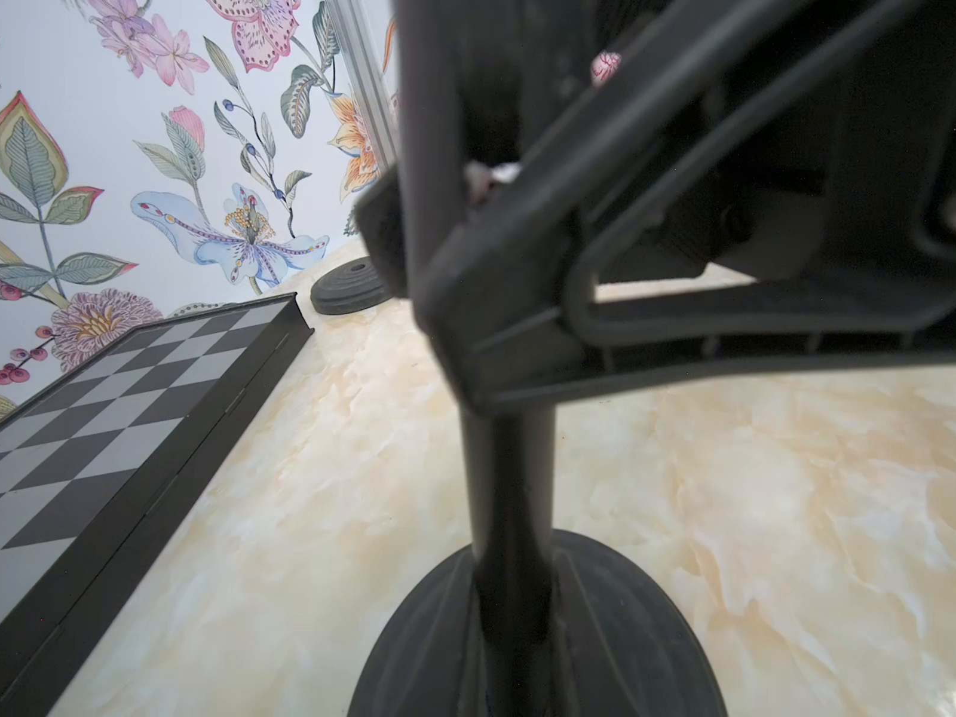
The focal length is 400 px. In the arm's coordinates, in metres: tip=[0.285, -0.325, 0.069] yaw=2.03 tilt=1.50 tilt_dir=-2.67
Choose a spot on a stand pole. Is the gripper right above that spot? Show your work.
Stand pole: at (508, 593)
Where the gripper would land: (555, 699)
Gap right in the picture: about 0.002 m
Gap up in the picture: about -0.016 m (measured parallel to the ground, though from here the point appears above the landing spot)
Picture right, in the arm's axes = (cos(yaw), sin(yaw)) = (cos(2.03), sin(2.03)) = (-0.443, 0.896)
Picture up, in the arm's axes = (-sin(yaw), cos(yaw)) = (-0.896, -0.443)
Move = gap right * picture right + gap up * picture up = 0.002 * (-0.443, 0.896) + (-0.016) * (-0.896, -0.443) = (0.013, 0.009) m
Target = tip + move = (0.285, -0.325) + (0.013, 0.009) = (0.298, -0.316) m
Distance to move = sqrt(0.013^2 + 0.009^2) = 0.016 m
Lined up (within 0.02 m)? 0.016 < 0.02, so yes
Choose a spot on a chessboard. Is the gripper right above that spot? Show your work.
Chessboard: at (78, 484)
Where the gripper would land: (555, 699)
Gap right in the picture: about -0.221 m
Gap up in the picture: about 0.081 m
Picture right, in the arm's axes = (cos(yaw), sin(yaw)) = (cos(2.03), sin(2.03)) = (-0.443, 0.896)
Picture up, in the arm's axes = (-sin(yaw), cos(yaw)) = (-0.896, -0.443)
Move = gap right * picture right + gap up * picture up = -0.221 * (-0.443, 0.896) + 0.081 * (-0.896, -0.443) = (0.025, -0.234) m
Target = tip + move = (0.285, -0.325) + (0.025, -0.234) = (0.310, -0.559) m
Distance to move = sqrt(0.025^2 + (-0.234)^2) = 0.235 m
Lined up (within 0.02 m)? 0.235 >= 0.02, so no
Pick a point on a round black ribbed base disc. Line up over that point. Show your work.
Round black ribbed base disc: at (349, 290)
Where the gripper would land: (555, 699)
Gap right in the picture: about -0.176 m
Gap up in the picture: about 0.318 m
Picture right, in the arm's axes = (cos(yaw), sin(yaw)) = (cos(2.03), sin(2.03)) = (-0.443, 0.896)
Picture up, in the arm's axes = (-sin(yaw), cos(yaw)) = (-0.896, -0.443)
Move = gap right * picture right + gap up * picture up = -0.176 * (-0.443, 0.896) + 0.318 * (-0.896, -0.443) = (-0.207, -0.299) m
Target = tip + move = (0.285, -0.325) + (-0.207, -0.299) = (0.078, -0.624) m
Distance to move = sqrt((-0.207)^2 + (-0.299)^2) = 0.364 m
Lined up to begin with (within 0.02 m)? 0.364 >= 0.02, so no
